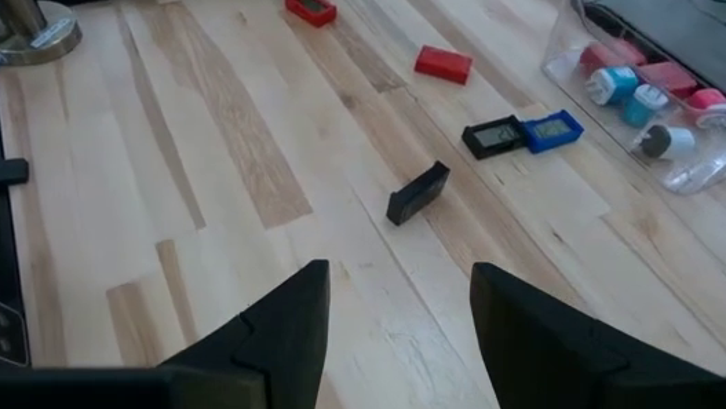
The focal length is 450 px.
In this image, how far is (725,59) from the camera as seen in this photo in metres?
0.528

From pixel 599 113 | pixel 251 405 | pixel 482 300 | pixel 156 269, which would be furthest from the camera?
pixel 599 113

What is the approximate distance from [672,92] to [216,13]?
1.827ft

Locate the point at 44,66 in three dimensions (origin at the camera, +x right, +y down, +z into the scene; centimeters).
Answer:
(-34.8, -15.1, 48.2)

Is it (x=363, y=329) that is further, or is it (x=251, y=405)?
(x=363, y=329)

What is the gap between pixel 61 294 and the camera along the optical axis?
33.9 cm

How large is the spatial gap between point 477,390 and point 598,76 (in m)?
0.387

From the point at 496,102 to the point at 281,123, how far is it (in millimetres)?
245

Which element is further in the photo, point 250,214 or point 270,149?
point 270,149

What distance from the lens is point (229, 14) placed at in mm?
566

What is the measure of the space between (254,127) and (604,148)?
376mm

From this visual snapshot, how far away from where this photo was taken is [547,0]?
65.3 cm

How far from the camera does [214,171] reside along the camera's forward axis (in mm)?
420

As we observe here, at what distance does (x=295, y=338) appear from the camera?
0.234 feet

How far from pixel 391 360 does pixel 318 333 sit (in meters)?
0.263

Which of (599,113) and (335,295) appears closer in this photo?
(335,295)

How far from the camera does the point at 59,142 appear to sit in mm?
424

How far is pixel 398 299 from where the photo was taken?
1.189 feet

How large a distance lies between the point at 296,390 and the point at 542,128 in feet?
1.517

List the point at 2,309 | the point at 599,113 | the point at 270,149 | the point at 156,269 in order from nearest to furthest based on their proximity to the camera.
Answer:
the point at 2,309
the point at 156,269
the point at 270,149
the point at 599,113

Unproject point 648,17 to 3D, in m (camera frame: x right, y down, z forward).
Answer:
(0.377, -0.248, 0.587)

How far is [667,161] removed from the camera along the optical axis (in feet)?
1.538

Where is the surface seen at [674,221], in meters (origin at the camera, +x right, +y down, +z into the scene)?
(0.304, 0.016, 0.435)
